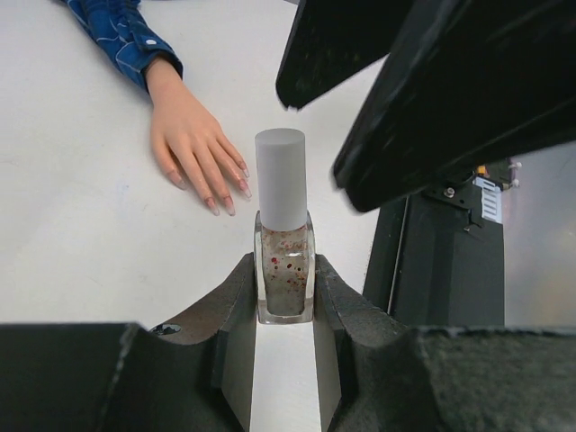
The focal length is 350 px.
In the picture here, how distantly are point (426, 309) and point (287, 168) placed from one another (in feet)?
1.15

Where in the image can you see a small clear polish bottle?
[285,282]

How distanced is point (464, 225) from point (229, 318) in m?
0.45

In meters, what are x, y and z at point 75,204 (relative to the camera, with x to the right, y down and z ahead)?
(-0.241, -0.019, 0.392)

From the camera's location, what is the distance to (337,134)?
0.51 meters

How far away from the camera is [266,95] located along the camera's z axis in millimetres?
527

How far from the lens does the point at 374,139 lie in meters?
0.07

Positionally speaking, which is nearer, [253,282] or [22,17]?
[253,282]

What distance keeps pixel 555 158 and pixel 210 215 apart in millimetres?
549

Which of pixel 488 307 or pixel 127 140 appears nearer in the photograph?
pixel 488 307

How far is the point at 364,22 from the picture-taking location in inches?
4.35

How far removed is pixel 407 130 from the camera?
6.3cm

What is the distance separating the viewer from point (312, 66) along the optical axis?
11.5cm

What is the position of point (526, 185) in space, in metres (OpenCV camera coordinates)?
(0.354, -0.053, 0.521)

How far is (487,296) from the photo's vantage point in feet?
1.37

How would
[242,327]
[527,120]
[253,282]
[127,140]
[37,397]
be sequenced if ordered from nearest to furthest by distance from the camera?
[37,397], [527,120], [242,327], [253,282], [127,140]

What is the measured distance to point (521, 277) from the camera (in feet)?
1.44

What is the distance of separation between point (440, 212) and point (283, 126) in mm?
246
